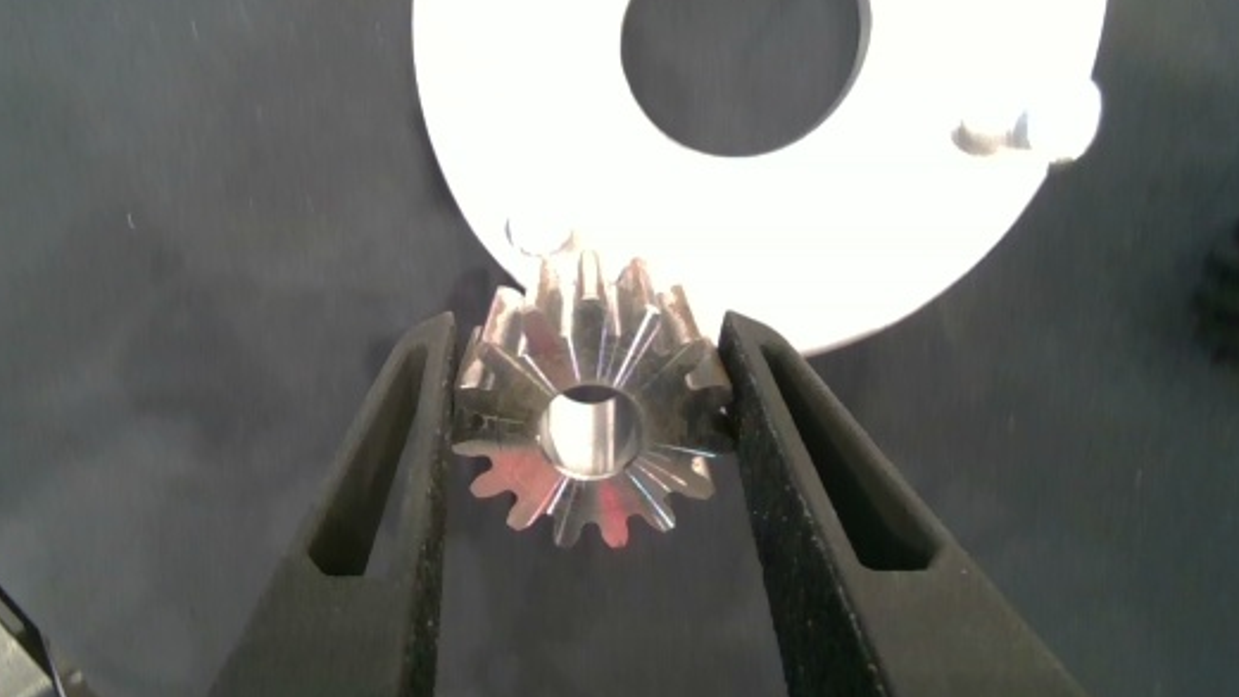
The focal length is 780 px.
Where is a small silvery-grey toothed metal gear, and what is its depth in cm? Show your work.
Position in the image: (590, 381)
Edge pixels: (592, 253), (592, 522)
Size in pixels = 522 - 253 = 269 px
Actual size: about 4.1 cm
Depth = focal length * actual size / size in pixels = 780 * 4.1 / 269 = 11.9 cm
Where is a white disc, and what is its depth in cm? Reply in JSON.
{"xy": [814, 234], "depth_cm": 16.7}
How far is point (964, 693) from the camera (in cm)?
6.4
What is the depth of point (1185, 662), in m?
0.195
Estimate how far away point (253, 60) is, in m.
0.175
